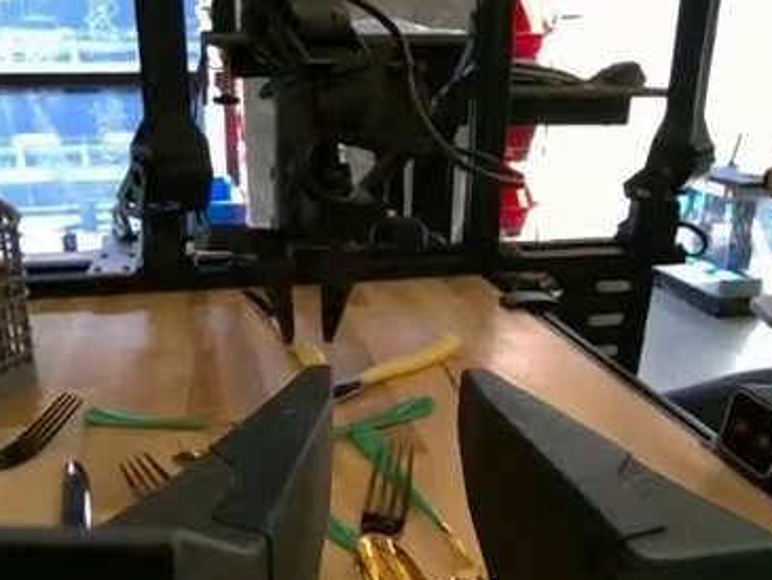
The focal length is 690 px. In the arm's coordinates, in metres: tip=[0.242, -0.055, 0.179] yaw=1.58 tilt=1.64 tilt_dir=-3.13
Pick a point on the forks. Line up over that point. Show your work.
Forks: pixel (15, 454)
Where the gripper would land: below the picture
Offset right in the picture ≈ -0.224 m
Offset up in the picture ≈ 0.297 m
Picture right, in the arm's axes = (cos(yaw), sin(yaw)) = (cos(1.58), sin(1.58)) = (-0.009, 1.000)
Picture up, in the arm's axes = (-sin(yaw), cos(yaw)) = (-1.000, -0.009)
Move = offset right · picture right + offset up · picture up = -0.224 · (-0.009, 1.000) + 0.297 · (-1.000, -0.009) = (-0.295, -0.227) m
New position = tip + move = (0.242, -0.055) + (-0.295, -0.227) = (-0.053, -0.282) m
Distance to move = √((-0.295)² + (-0.227)²) = 0.372 m
Lined up before moving (within 0.02 m)? 0.372 ≥ 0.02, so no
